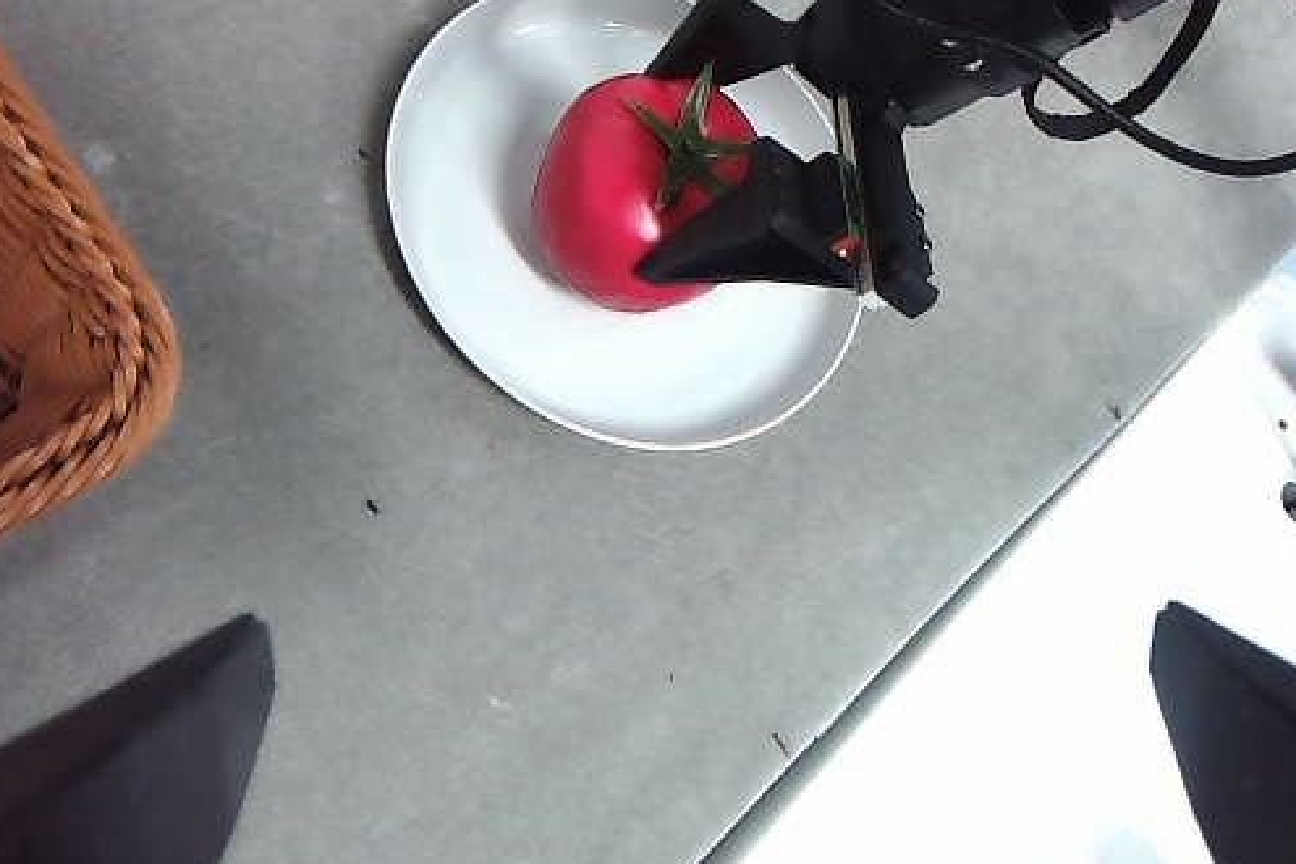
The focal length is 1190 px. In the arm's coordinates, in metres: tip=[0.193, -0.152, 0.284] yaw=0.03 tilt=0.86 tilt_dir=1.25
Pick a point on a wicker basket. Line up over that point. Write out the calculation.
Wicker basket: pixel (19, 352)
Where the gripper would land: (380, 817)
Offset right in the picture ≈ -0.115 m
Offset up in the picture ≈ 0.119 m
Picture right, in the arm's axes = (cos(yaw), sin(yaw)) = (cos(0.03), sin(0.03)) = (1.000, 0.030)
Picture up, in the arm's axes = (-sin(yaw), cos(yaw)) = (-0.030, 1.000)
Move = offset right × picture right + offset up × picture up = -0.115 × (1.000, 0.030) + 0.119 × (-0.030, 1.000) = (-0.119, 0.116) m
Goal = tip + move = (0.193, -0.152) + (-0.119, 0.116) = (0.074, -0.036) m
Length of the move = √((-0.119)² + 0.116²) = 0.166 m
Lined up to begin with (within 0.02 m)? 0.166 ≥ 0.02, so no
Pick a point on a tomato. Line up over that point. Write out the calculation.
Tomato: pixel (640, 155)
Where the gripper would land: (380, 817)
Offset right in the picture ≈ 0.049 m
Offset up in the picture ≈ 0.193 m
Picture right, in the arm's axes = (cos(yaw), sin(yaw)) = (cos(0.03), sin(0.03)) = (1.000, 0.030)
Picture up, in the arm's axes = (-sin(yaw), cos(yaw)) = (-0.030, 1.000)
Move = offset right × picture right + offset up × picture up = 0.049 × (1.000, 0.030) + 0.193 × (-0.030, 1.000) = (0.043, 0.194) m
Goal = tip + move = (0.193, -0.152) + (0.043, 0.194) = (0.236, 0.042) m
Length of the move = √(0.043² + 0.194²) = 0.199 m
Lined up to begin with (within 0.02 m)? 0.199 ≥ 0.02, so no
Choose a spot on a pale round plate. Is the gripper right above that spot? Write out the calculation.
Pale round plate: pixel (716, 367)
Where the gripper would land: (380, 817)
Offset right in the picture ≈ 0.102 m
Offset up in the picture ≈ 0.157 m
Picture right, in the arm's axes = (cos(yaw), sin(yaw)) = (cos(0.03), sin(0.03)) = (1.000, 0.030)
Picture up, in the arm's axes = (-sin(yaw), cos(yaw)) = (-0.030, 1.000)
Move = offset right × picture right + offset up × picture up = 0.102 × (1.000, 0.030) + 0.157 × (-0.030, 1.000) = (0.097, 0.160) m
Goal = tip + move = (0.193, -0.152) + (0.097, 0.160) = (0.290, 0.008) m
Length of the move = √(0.097² + 0.160²) = 0.187 m
Lined up (within 0.02 m)? 0.187 ≥ 0.02, so no
